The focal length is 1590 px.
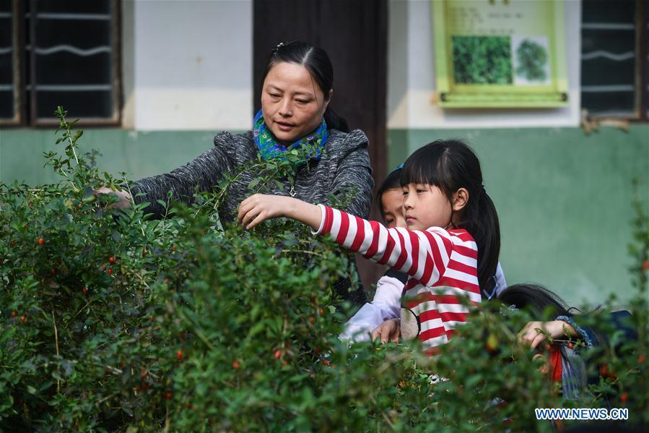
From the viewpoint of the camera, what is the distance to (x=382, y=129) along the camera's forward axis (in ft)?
35.8

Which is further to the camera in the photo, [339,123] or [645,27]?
[645,27]

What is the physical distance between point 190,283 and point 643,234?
937 mm

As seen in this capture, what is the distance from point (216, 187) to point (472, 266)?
82cm

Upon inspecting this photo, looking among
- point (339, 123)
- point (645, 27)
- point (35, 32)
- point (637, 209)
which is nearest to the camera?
point (637, 209)

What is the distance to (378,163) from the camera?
1102 cm

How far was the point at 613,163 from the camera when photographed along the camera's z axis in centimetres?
1156

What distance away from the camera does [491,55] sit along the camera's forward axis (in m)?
10.8

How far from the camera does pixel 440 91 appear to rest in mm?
10469

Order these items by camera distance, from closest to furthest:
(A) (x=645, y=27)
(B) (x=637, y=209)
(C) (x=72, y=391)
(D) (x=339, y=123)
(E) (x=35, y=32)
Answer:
1. (B) (x=637, y=209)
2. (C) (x=72, y=391)
3. (D) (x=339, y=123)
4. (E) (x=35, y=32)
5. (A) (x=645, y=27)

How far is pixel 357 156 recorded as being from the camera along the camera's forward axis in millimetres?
4919

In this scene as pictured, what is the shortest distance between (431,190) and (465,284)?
0.43m

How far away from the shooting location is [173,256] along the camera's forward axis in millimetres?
3565

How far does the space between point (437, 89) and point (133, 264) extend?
690cm

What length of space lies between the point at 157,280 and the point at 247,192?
109 centimetres

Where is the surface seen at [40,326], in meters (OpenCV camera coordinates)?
(-0.68, 0.26, 3.80)

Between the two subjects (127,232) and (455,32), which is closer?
(127,232)

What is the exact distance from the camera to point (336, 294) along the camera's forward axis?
3.97 m

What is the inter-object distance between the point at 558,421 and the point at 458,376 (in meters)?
0.74

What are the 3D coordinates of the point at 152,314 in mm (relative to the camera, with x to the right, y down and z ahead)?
(-383, 219, 3551)

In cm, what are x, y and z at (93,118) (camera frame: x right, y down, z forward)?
(-144, -61, 991)

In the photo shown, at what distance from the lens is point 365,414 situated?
2988 mm
